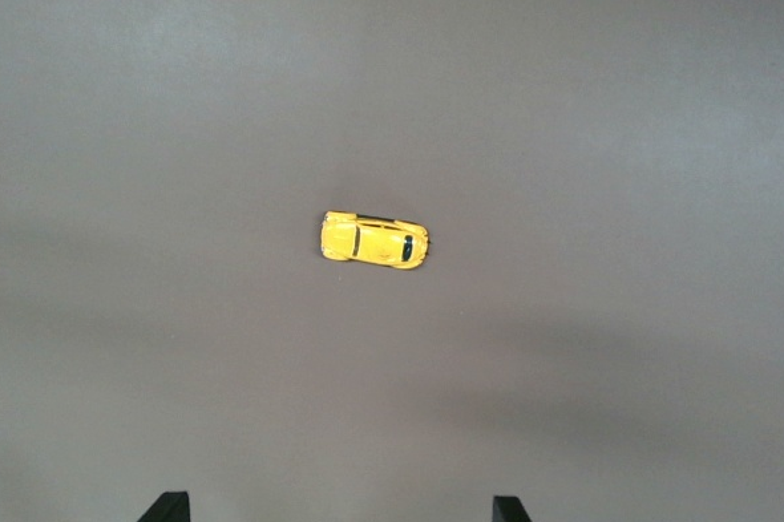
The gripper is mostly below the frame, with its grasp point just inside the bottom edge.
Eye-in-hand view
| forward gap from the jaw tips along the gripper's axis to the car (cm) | 34.2 |
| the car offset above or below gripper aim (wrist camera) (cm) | 9.6 up |
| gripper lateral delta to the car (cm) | 0.9 to the right |
